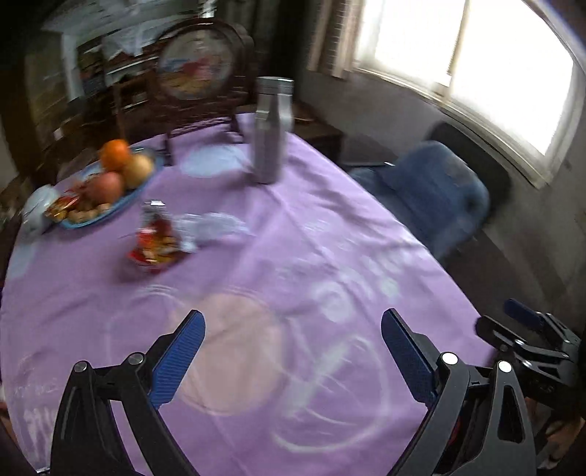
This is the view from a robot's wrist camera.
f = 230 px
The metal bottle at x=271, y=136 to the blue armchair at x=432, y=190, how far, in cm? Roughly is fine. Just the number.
68
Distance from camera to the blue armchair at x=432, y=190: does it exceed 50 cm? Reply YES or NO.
YES
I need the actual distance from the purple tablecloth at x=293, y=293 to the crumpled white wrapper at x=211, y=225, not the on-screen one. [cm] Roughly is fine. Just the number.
15
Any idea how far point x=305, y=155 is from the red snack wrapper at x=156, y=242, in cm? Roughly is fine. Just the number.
38
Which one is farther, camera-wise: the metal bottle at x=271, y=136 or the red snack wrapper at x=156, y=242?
metal bottle
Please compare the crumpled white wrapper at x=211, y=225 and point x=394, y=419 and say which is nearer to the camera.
point x=394, y=419
